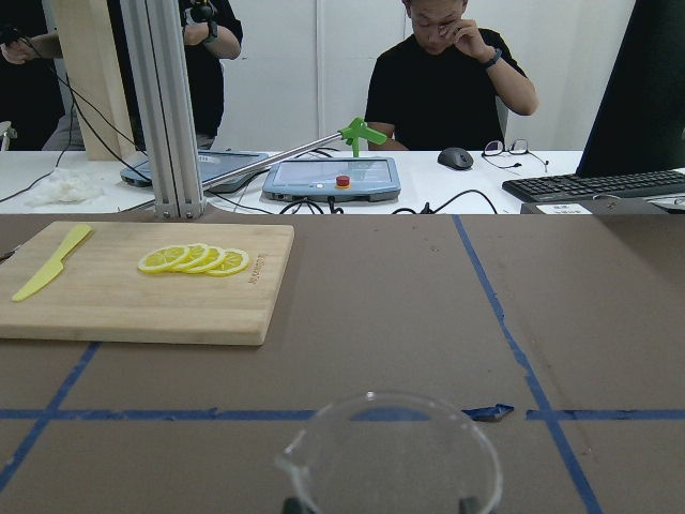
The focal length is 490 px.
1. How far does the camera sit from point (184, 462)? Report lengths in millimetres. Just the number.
351
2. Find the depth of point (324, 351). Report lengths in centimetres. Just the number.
45.8
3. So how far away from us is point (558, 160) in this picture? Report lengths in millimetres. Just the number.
1307
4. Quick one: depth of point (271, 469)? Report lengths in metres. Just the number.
0.345
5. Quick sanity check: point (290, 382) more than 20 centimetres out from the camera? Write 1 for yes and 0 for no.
1
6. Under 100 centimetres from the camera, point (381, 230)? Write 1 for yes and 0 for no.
1
